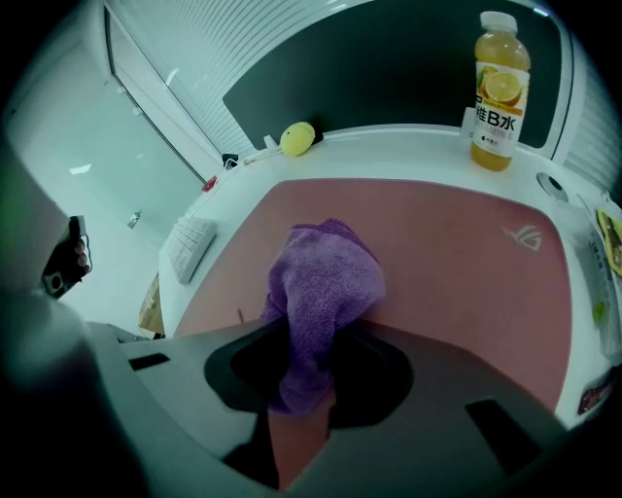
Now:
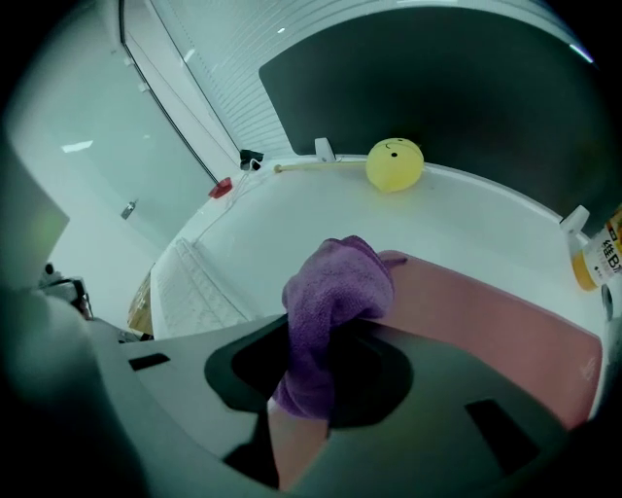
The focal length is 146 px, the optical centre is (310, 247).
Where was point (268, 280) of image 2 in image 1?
[227, 214]
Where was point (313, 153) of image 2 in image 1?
[265, 146]
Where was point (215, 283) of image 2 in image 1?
[200, 219]
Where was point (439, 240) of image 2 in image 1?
[311, 169]
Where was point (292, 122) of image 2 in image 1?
[248, 129]
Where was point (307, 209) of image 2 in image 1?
[254, 178]
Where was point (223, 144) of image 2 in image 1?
[209, 151]
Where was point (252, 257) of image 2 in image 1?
[222, 208]
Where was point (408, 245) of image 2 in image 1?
[293, 177]
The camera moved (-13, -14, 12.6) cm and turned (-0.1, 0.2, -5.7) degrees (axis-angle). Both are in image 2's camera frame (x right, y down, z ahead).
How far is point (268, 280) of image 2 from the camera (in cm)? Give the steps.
Same point in image 1: (227, 214)
Lens distortion: too large to triangulate
Depth ~ 18.4 cm
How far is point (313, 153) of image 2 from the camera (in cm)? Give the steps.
Same point in image 1: (265, 146)
Lens distortion: too large to triangulate
Depth ~ 32.3 cm
